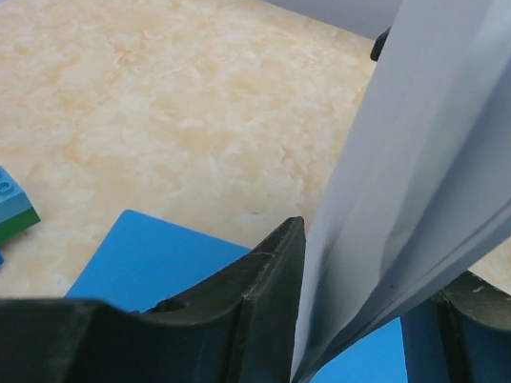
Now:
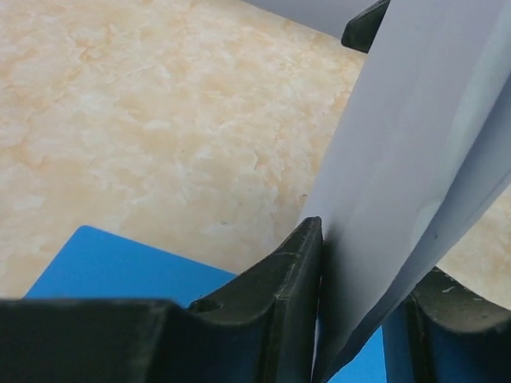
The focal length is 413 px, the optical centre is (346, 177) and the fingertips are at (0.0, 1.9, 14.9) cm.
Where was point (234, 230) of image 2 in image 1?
[264, 219]
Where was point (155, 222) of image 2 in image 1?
[192, 213]
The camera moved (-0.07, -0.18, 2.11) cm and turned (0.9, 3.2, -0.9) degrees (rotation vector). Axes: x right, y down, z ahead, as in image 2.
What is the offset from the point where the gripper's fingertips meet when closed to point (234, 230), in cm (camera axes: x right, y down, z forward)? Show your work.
In image 1: (264, 219)
Lens distortion: small
With the camera's turn undone = (264, 219) rotated by (-0.9, -3.2, 0.9) degrees = (239, 225)
Disparity in x = 239 - 234 = 5 px, too small to triangulate
Depth by eye ~ 35.8 cm
Right of the camera = (x - centre x) * depth / focal length = (234 - 346) * 35.8 / 413 = -9.7 cm
Down from the camera = (y - centre y) * depth / focal length = (230 - 177) * 35.8 / 413 = 4.6 cm
Offset = (right, down, depth) - fingertips = (-9.7, 4.6, 35.8) - (0.0, 1.9, 14.9) = (-9.7, 2.7, 20.9) cm
Between the fingers? no
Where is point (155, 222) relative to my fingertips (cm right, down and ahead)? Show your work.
In image 1: (192, 213)
Lens distortion: small
With the camera's turn undone = (192, 213) rotated by (-0.9, -3.2, 0.9) degrees = (164, 218)
Disparity in x = 164 - 155 = 9 px, too small to triangulate
Depth by eye ~ 34.2 cm
Right of the camera = (x - centre x) * depth / focal length = (155 - 346) * 34.2 / 413 = -15.8 cm
Down from the camera = (y - centre y) * depth / focal length = (222 - 177) * 34.2 / 413 = 3.7 cm
Offset = (right, down, depth) - fingertips = (-15.8, 3.7, 34.2) - (0.0, 1.9, 14.9) = (-15.8, 1.8, 19.3) cm
Between the fingers? no
